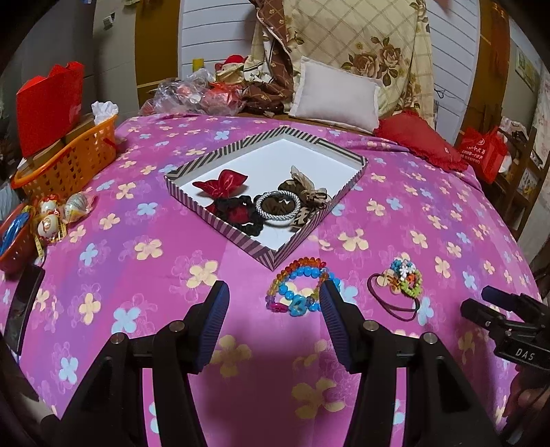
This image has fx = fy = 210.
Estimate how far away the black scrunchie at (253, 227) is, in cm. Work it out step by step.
Physical span ≈ 6.6 cm
Opposite edges: (220, 198), (263, 224)
Apparent span = √((263 − 220)² + (224 − 198)²) = 50 px
Distance from the camera = focal length × physical span ÷ apparent span = 210 × 6.6 ÷ 50 = 27.7 cm
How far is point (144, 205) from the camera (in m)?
0.30
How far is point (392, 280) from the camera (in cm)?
23.0
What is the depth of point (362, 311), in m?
0.21
